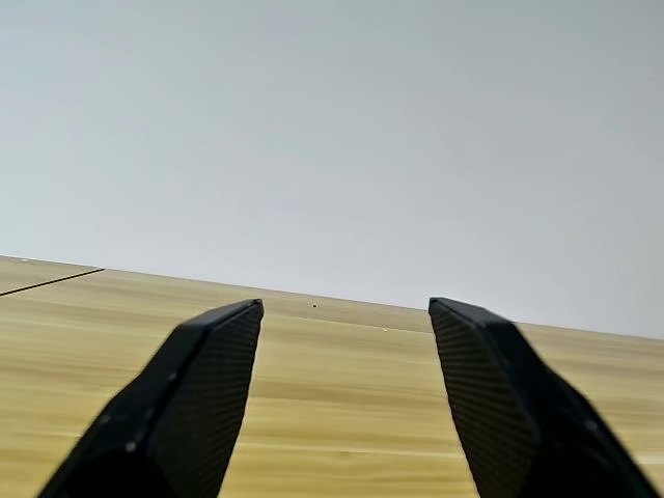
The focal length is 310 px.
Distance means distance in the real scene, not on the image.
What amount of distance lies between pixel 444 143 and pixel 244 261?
0.453 m

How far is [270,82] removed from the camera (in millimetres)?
559

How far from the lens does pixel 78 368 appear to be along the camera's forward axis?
293mm

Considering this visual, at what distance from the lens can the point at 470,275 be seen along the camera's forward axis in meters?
0.667

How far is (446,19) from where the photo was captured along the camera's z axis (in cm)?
55.9

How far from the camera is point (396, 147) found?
59.8 centimetres

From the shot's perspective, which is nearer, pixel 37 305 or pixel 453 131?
pixel 37 305

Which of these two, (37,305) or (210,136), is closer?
(37,305)

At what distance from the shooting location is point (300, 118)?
22.63 inches

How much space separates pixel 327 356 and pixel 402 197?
1.190 ft

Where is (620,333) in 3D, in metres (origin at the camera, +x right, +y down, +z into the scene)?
(0.665, 0.152, 0.730)

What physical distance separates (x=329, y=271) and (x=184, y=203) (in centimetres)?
30.5

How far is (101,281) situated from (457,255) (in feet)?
2.233

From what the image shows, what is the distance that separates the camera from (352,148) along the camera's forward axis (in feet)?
1.942

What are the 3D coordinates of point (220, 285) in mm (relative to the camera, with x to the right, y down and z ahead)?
(-230, 35, 626)

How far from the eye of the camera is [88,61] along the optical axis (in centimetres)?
52.0

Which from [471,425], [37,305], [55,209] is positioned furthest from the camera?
[55,209]

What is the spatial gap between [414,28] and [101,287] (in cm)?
70.5

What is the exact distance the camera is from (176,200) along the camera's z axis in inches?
23.23

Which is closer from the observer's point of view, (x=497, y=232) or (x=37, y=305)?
(x=37, y=305)

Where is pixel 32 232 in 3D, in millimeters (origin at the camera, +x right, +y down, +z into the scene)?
(-555, -65, 570)

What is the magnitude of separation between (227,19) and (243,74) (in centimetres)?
8.3

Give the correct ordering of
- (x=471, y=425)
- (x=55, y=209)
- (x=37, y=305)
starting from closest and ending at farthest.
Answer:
(x=471, y=425), (x=37, y=305), (x=55, y=209)
